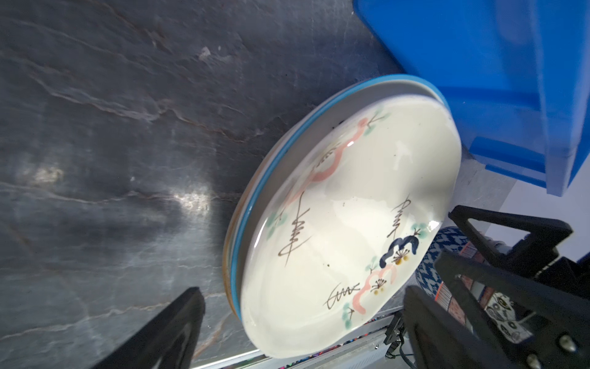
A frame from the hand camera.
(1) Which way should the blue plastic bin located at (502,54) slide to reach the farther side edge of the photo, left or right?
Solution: Left
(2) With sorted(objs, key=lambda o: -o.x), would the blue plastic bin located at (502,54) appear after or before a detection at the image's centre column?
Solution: Before
